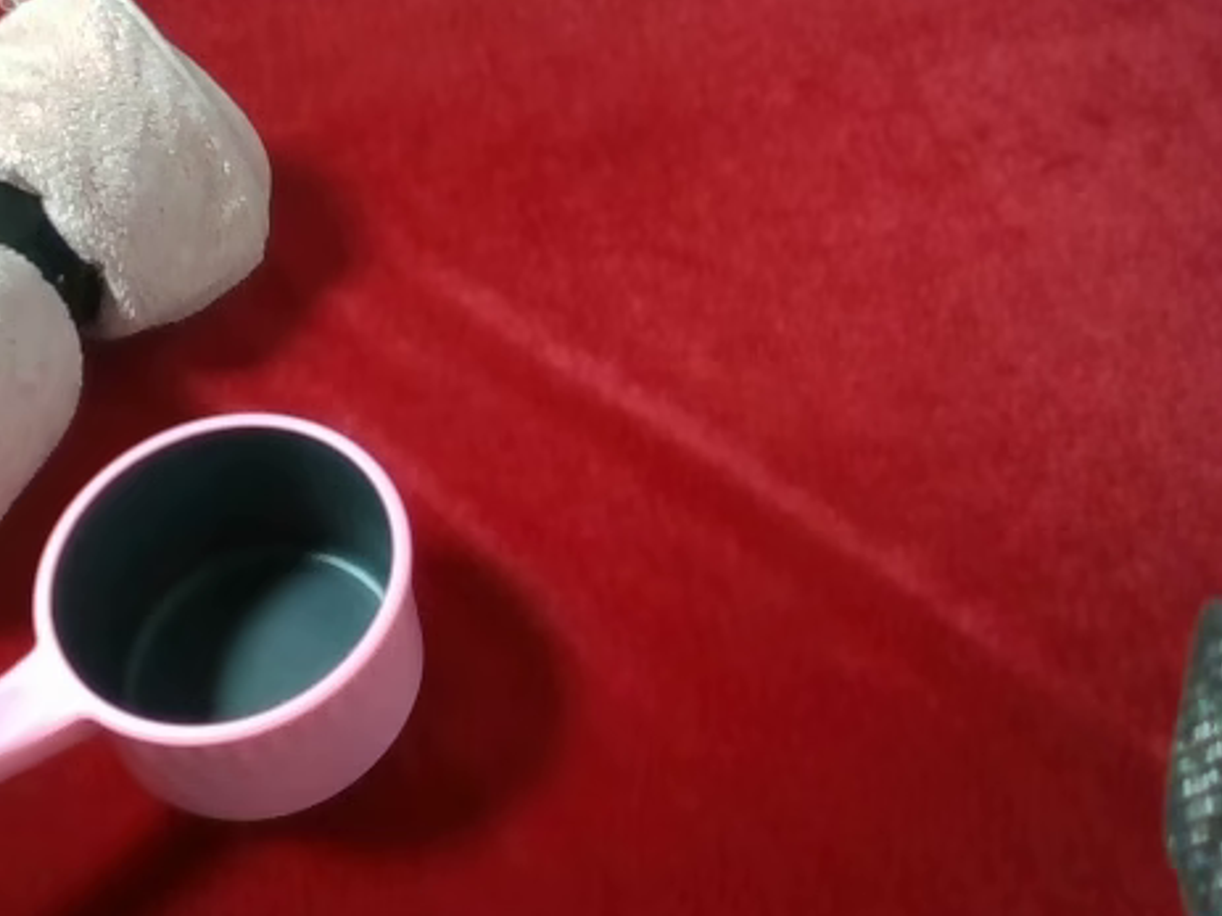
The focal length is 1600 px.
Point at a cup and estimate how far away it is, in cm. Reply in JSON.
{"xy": [223, 595], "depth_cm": 42.0}
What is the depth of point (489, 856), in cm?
37.2
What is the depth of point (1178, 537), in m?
0.417
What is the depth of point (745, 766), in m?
0.382
